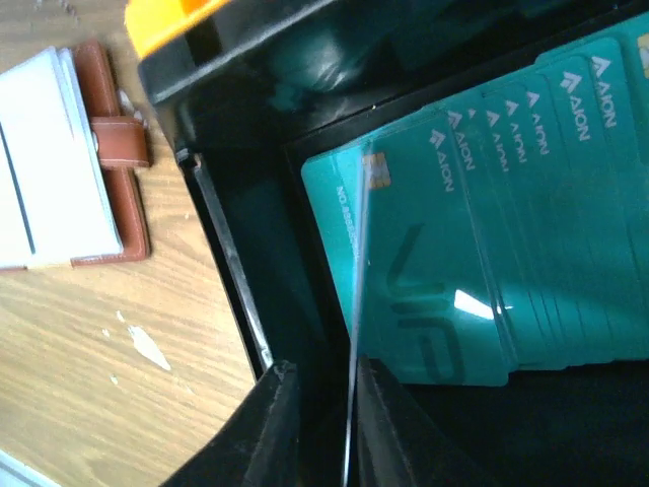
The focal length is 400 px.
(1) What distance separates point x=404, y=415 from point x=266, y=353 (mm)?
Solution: About 68 millimetres.
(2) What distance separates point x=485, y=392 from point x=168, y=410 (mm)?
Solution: About 169 millimetres.
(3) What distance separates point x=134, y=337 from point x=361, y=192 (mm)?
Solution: About 157 millimetres.
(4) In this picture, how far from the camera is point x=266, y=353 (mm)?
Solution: About 124 millimetres.
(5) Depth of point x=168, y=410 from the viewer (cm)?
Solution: About 21.5 centimetres.
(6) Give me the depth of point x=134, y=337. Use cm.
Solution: About 21.4 centimetres.
